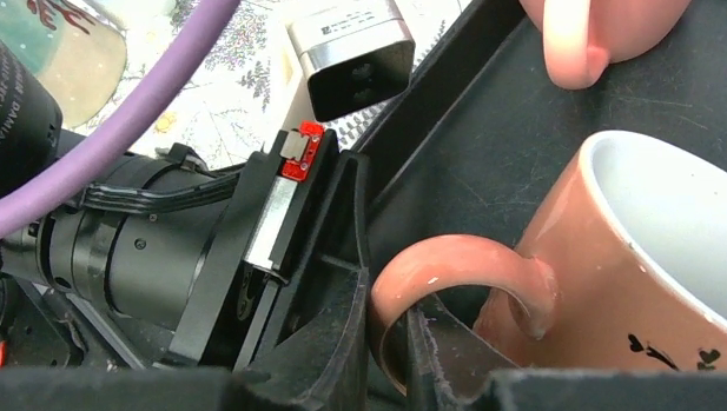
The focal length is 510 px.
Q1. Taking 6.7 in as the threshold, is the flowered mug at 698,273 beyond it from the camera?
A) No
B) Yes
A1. A)

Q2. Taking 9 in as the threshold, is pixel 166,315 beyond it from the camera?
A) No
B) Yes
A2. A)

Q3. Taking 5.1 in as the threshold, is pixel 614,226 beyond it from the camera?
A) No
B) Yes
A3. A)

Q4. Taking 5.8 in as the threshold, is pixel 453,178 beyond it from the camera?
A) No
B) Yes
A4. B)

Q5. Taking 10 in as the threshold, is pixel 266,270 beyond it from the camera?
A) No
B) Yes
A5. A)

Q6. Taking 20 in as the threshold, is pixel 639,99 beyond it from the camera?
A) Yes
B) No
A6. B)

